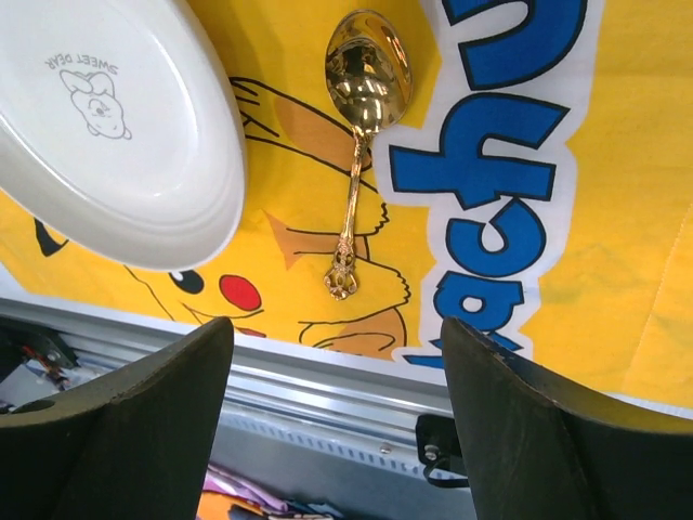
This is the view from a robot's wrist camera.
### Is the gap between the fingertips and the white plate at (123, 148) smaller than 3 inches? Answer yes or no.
no

